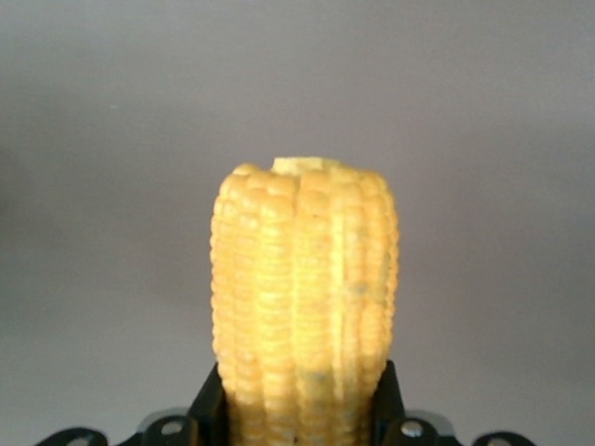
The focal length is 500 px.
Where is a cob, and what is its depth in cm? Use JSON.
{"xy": [304, 230], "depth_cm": 12.6}
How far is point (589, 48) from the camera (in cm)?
34.7
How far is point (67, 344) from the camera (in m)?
0.478
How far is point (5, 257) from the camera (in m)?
0.454
